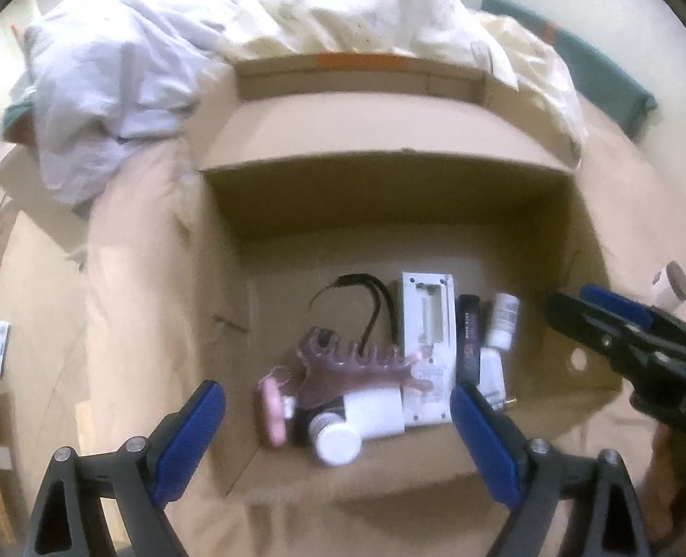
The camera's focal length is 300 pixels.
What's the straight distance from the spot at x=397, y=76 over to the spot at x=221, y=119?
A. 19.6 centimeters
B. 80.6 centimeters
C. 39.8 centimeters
A
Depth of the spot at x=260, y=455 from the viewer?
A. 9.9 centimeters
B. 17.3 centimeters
B
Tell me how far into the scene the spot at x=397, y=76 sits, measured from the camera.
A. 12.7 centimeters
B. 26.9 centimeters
B
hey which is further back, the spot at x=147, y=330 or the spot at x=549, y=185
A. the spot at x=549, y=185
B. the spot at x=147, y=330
B
